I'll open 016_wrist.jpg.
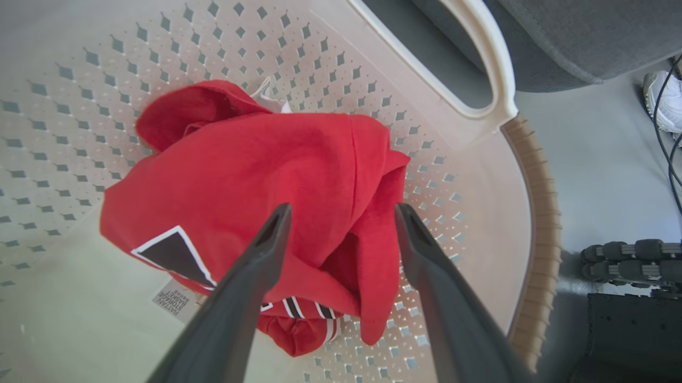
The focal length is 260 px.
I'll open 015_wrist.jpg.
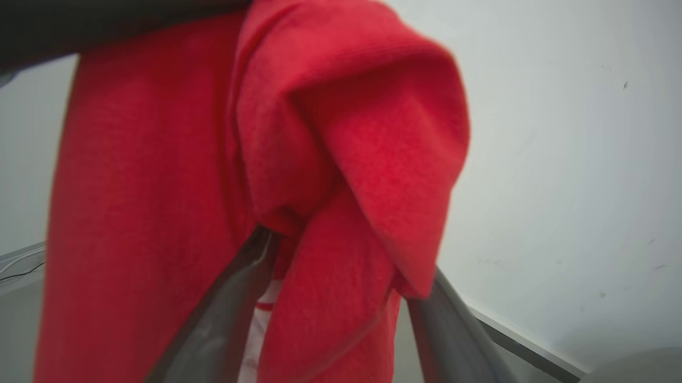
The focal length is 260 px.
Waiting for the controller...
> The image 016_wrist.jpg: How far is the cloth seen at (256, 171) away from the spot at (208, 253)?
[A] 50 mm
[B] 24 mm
A
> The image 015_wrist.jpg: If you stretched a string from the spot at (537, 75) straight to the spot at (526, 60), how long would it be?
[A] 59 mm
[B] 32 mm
B
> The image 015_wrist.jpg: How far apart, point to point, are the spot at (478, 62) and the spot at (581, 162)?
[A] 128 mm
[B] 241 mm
B
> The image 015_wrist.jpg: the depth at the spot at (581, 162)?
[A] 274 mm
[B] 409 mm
B
